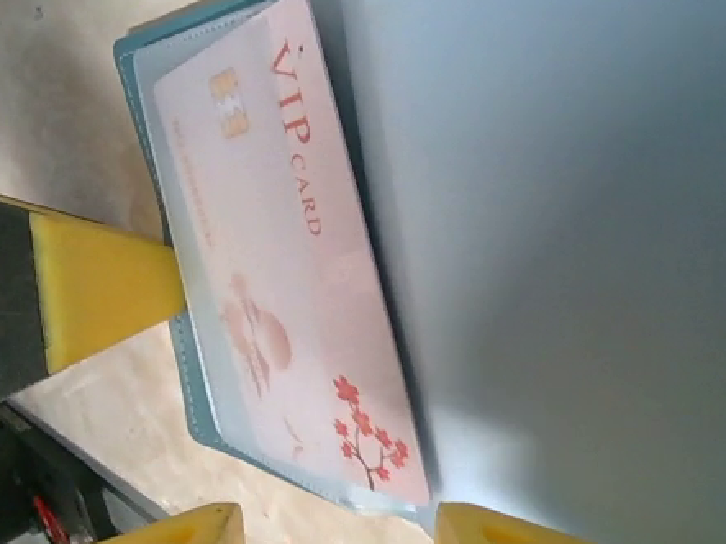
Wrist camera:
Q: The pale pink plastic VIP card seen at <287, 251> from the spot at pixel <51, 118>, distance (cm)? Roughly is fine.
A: roughly 12cm
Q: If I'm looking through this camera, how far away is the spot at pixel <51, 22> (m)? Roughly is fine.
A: roughly 0.17m
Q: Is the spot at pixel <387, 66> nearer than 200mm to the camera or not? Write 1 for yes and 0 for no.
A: 1
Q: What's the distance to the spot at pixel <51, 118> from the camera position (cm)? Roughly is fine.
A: roughly 19cm
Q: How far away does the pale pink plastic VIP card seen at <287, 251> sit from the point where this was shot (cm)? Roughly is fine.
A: roughly 12cm
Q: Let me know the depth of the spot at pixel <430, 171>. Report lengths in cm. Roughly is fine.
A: roughly 10cm
